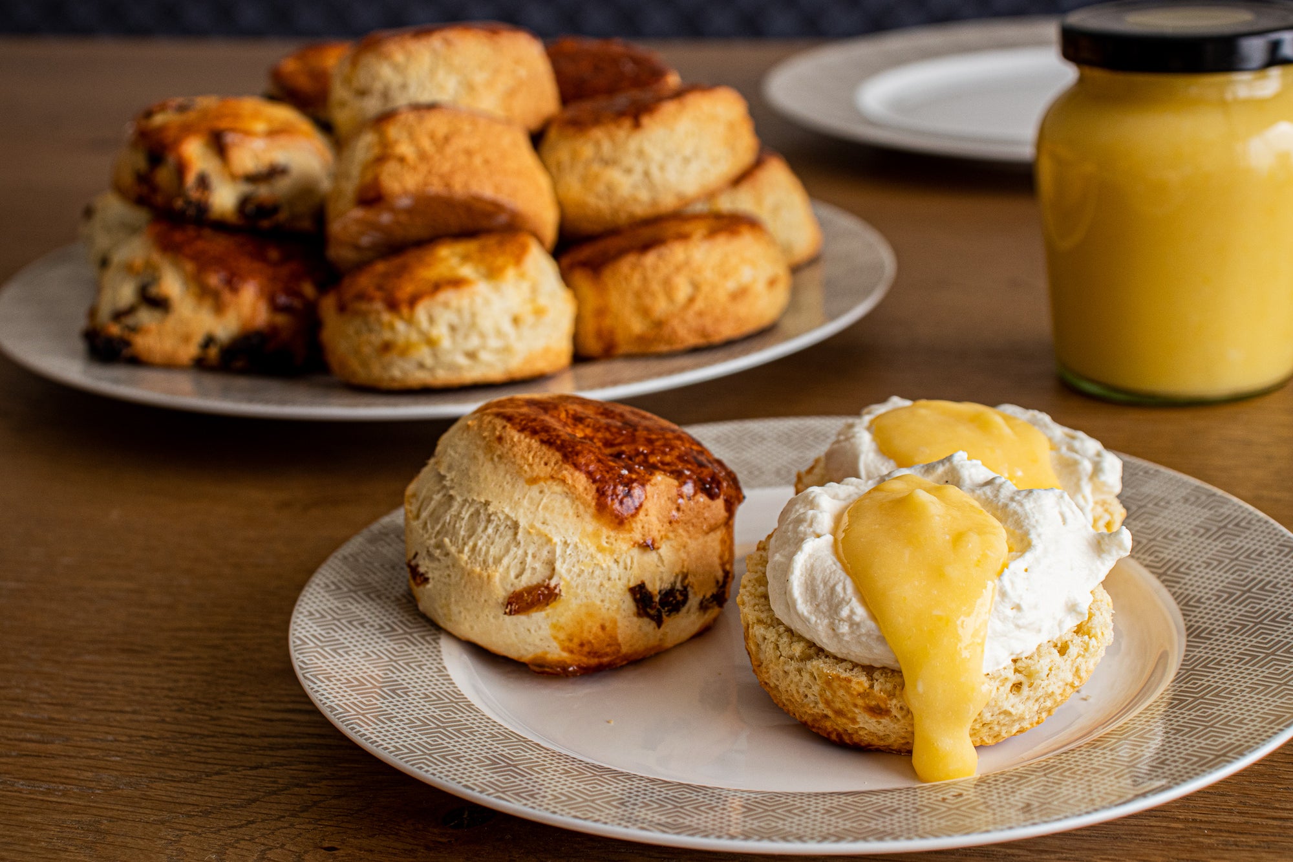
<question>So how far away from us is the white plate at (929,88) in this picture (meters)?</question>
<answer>0.742</answer>
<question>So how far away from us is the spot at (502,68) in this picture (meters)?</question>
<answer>0.486</answer>
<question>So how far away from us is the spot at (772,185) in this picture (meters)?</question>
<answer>0.501</answer>
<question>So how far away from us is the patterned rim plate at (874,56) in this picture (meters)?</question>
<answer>0.777</answer>
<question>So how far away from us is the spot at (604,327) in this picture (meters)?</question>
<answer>0.453</answer>
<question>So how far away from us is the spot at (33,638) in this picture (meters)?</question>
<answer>0.361</answer>
